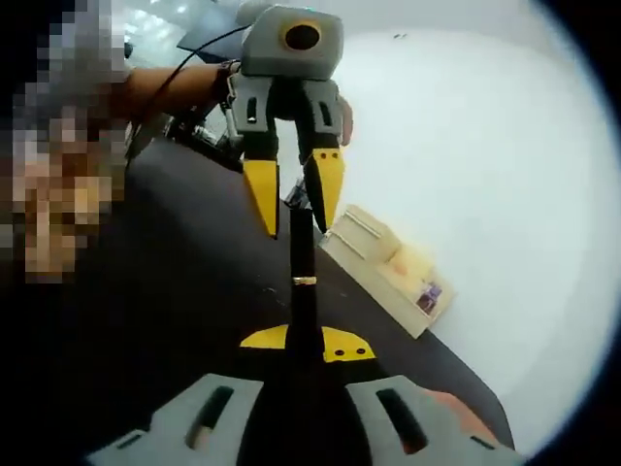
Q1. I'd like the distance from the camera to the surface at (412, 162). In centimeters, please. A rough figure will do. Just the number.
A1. 66

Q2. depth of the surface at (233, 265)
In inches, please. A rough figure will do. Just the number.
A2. 8

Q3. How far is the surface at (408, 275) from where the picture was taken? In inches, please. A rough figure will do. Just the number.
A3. 19

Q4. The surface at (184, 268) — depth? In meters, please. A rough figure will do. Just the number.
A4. 0.15

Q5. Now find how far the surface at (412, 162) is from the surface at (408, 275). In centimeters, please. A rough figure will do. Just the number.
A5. 43

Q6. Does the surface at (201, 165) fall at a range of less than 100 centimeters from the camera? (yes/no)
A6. Yes.

